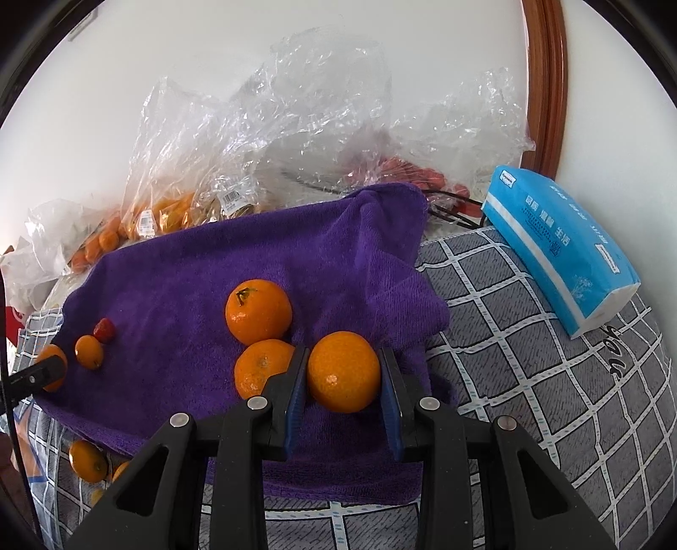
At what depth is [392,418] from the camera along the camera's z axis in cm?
7.6

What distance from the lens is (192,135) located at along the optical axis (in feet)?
0.86

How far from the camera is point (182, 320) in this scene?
183 millimetres

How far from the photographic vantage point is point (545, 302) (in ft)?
0.50

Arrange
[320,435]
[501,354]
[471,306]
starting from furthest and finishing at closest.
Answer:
[471,306] > [501,354] > [320,435]

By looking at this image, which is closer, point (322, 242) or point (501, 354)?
point (501, 354)

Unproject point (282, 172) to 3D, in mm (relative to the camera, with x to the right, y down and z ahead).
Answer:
(-62, -119, 246)

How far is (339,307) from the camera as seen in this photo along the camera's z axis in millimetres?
178

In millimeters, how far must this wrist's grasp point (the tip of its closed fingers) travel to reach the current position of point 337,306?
56

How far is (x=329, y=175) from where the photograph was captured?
252 millimetres

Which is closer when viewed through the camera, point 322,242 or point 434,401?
point 434,401

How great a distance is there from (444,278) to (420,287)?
0.232ft

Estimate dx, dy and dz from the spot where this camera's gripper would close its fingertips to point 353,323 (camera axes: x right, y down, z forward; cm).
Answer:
(0.6, -1.4, 3.5)

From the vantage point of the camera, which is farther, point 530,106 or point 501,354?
point 530,106

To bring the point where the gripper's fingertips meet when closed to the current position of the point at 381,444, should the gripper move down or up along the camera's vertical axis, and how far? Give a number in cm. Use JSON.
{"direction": "down", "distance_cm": 3.8}

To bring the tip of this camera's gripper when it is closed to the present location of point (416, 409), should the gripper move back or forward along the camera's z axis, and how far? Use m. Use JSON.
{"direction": "back", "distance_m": 0.055}

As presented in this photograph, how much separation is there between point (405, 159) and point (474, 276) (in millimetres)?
177

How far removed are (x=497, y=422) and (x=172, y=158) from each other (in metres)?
0.41

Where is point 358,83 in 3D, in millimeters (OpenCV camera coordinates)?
(12, -165, 164)

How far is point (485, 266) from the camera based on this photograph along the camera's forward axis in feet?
0.61

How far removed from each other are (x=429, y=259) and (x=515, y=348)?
0.334 feet

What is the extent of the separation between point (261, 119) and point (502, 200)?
0.805 ft

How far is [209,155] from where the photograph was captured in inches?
10.90

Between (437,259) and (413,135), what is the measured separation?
188mm

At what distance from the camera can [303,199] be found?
10.49 inches

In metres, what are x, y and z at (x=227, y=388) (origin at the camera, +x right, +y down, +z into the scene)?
(-0.071, 0.062, 0.141)

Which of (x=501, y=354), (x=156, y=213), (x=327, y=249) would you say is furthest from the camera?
(x=156, y=213)
